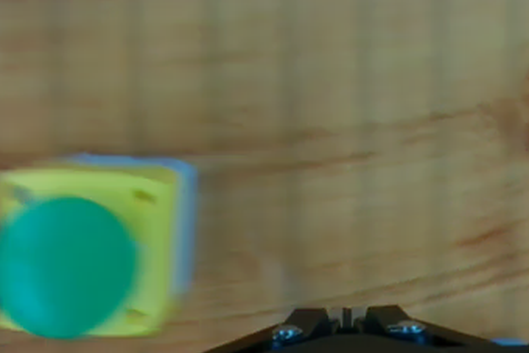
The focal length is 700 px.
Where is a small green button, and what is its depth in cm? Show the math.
Position in the image: (61, 252)
Edges: (3, 311), (120, 221)
Size in the image = sqrt((120 - 3)^2 + (311 - 221)^2) = 148 px
Real size ≈ 6.0 cm
Depth = focal length * real size / size in the image = 700 * 6.0 / 148 = 28.4 cm
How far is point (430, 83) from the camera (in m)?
0.380
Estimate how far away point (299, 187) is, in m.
0.382
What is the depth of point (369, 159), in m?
0.383
